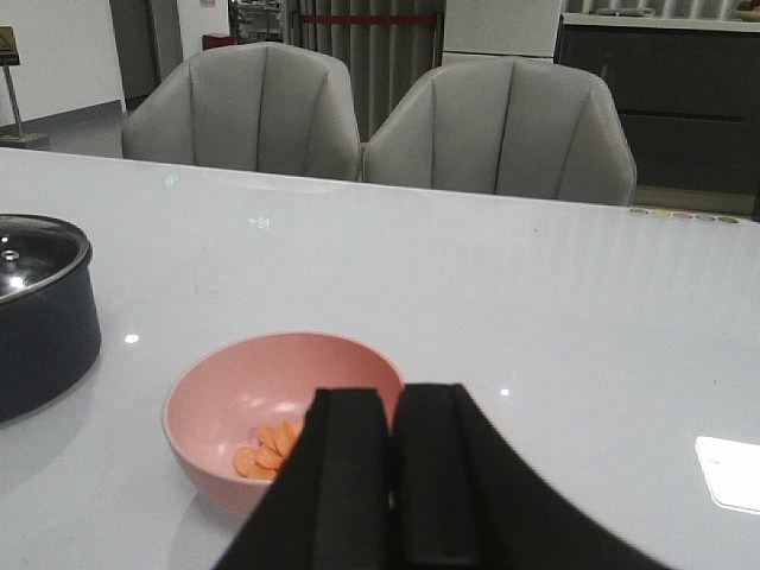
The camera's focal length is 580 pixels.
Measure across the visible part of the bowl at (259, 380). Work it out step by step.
Real span ≈ 13.2 cm
Opposite edges: (181, 466), (362, 343)
Apparent span = √((362 − 181)² + (466 − 343)²) = 219 px
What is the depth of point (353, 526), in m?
0.08
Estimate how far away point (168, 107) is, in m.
1.18
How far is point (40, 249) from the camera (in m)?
0.49
